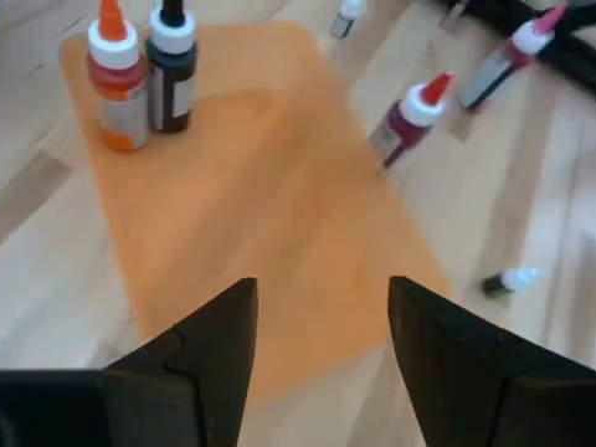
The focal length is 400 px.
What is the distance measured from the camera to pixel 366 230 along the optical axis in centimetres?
33.8

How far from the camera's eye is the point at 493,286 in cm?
35.0

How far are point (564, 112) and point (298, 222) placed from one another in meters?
0.416

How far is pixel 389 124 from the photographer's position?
0.312m

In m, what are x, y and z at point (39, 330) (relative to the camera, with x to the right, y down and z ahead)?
(-0.161, 0.067, 0.244)

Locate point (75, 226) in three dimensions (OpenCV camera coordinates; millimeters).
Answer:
(-157, 2, 278)

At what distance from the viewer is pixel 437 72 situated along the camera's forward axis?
1.572 feet

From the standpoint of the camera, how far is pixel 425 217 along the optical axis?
1.234 feet

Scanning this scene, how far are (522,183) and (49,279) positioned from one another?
45.1 cm

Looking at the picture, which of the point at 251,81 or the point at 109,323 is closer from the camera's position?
the point at 109,323

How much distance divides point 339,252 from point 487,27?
16.96 inches

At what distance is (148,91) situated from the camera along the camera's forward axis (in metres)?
0.274

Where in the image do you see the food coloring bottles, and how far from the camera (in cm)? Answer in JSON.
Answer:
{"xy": [144, 76], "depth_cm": 25.9}

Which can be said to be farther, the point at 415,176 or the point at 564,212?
the point at 564,212

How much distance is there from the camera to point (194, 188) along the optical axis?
0.319m

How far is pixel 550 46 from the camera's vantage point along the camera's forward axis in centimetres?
54.9

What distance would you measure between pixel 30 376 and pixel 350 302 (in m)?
0.292
